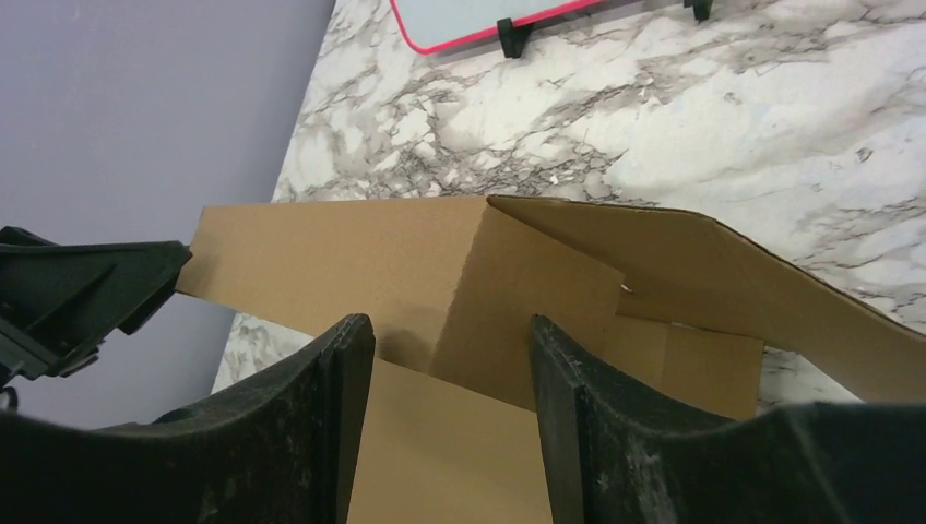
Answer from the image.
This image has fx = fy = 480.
Q1. The box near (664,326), left or right of the fingertips, and how much?
A1. 12.4 centimetres right, approximately.

Q2. How much does the wrist need to advance for the fingertips to be even with the box?
A2. 7.1 centimetres or so.

